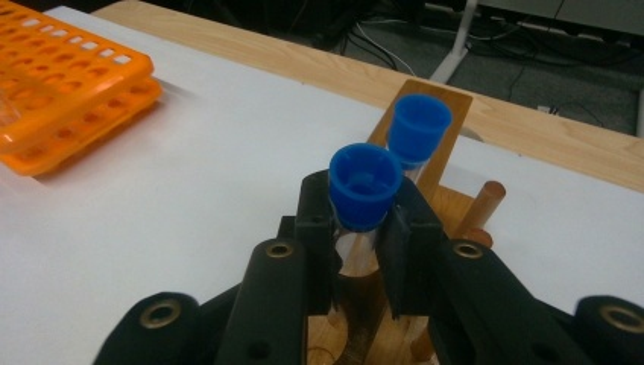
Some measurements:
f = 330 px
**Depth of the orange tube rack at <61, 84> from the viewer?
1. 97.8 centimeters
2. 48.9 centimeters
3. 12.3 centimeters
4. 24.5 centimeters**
4

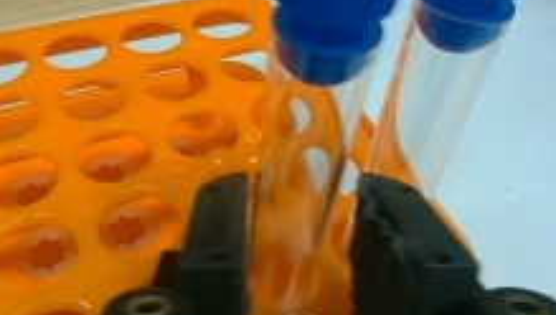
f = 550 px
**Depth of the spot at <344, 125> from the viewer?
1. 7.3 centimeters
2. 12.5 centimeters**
1

